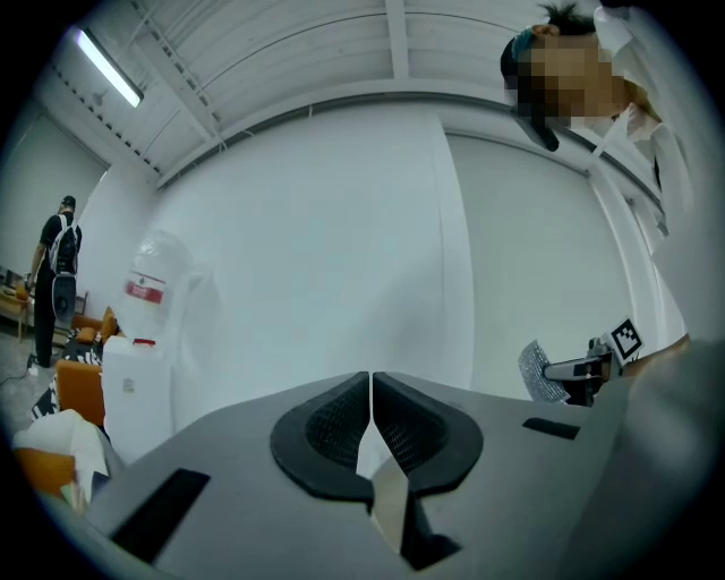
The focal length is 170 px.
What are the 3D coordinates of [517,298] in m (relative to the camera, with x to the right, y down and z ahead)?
(0.615, 0.039, 0.567)

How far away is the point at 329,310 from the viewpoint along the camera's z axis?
1.746 feet

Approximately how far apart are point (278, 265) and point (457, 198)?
2.430 ft

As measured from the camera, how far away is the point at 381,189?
643mm

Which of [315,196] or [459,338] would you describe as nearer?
[459,338]

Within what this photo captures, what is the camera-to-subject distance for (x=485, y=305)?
0.585 meters

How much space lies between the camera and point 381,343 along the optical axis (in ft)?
1.579

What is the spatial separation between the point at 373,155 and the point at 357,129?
0.361 metres

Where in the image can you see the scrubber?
(538, 372)

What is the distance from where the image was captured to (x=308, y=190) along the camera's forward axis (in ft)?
2.330

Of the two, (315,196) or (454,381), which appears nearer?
(454,381)

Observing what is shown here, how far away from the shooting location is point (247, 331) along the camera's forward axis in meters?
0.556

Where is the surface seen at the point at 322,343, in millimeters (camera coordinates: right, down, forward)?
(-138, 170, 508)

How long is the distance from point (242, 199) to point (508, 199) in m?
1.481

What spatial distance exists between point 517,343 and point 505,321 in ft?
0.333

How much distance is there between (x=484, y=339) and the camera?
55.0cm

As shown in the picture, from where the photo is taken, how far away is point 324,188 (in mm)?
697
